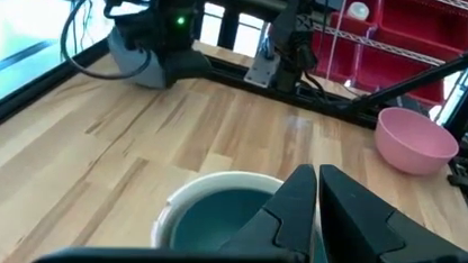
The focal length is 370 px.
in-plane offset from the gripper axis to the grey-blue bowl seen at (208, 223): left: 81mm, down: 169mm
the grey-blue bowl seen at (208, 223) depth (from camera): 367mm
